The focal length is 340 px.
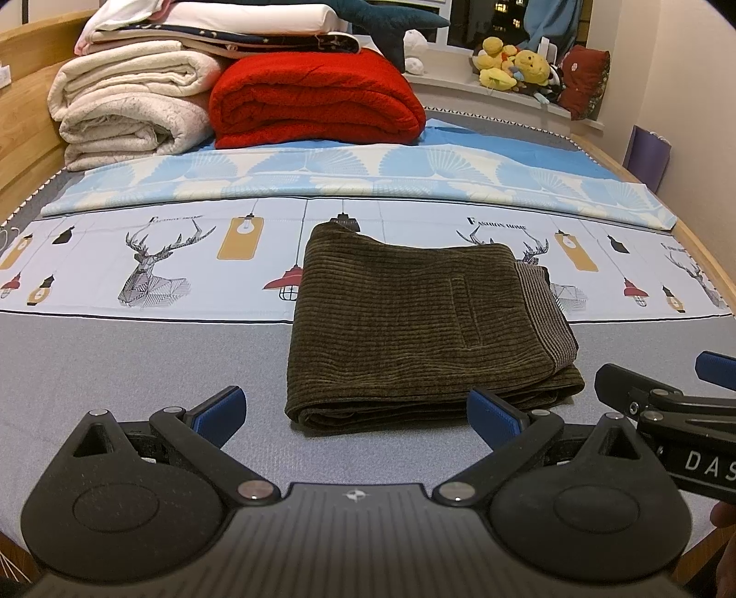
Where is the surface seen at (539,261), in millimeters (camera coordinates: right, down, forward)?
(316, -82, 540)

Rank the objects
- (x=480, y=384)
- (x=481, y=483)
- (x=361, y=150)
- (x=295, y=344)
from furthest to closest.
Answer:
(x=361, y=150), (x=295, y=344), (x=480, y=384), (x=481, y=483)

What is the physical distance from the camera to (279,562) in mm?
43

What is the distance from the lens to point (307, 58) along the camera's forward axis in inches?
27.49

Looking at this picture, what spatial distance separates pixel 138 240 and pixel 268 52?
2.052ft

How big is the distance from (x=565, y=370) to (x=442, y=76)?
1350mm

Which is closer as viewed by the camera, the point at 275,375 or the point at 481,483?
the point at 481,483

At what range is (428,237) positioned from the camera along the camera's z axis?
563 millimetres

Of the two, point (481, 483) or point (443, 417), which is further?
point (443, 417)

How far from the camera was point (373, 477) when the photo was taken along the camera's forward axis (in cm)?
28.6

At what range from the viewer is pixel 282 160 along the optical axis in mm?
757

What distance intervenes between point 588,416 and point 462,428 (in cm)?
17.3

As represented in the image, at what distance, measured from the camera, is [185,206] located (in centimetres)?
60.5

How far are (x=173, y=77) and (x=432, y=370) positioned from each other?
3.178ft

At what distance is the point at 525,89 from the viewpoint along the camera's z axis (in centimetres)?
118.2

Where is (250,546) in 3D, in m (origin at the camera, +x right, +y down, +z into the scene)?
(-0.018, 0.040, 0.045)

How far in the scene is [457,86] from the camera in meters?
1.141

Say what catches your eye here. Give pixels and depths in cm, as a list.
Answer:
- deer-print sheet [152, 262]: 48.2 cm
- bed [138, 359]: 35.5 cm
- light blue patterned cloth [368, 180]: 69.6 cm
- red blanket [318, 97]: 72.8 cm
